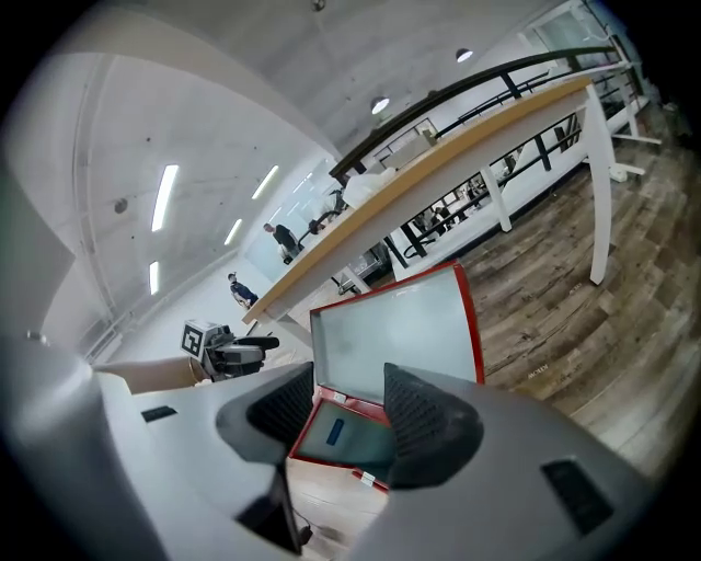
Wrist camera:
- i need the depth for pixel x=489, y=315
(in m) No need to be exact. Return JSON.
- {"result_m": 0.66}
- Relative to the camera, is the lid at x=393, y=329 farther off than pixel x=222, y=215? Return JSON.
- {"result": false}
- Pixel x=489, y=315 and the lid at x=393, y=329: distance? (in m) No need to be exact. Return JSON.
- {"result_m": 0.73}
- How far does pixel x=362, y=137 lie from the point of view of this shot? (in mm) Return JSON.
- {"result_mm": 4889}
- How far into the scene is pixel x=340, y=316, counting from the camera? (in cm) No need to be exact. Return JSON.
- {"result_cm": 36}
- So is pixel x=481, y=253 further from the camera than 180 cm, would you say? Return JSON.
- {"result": false}
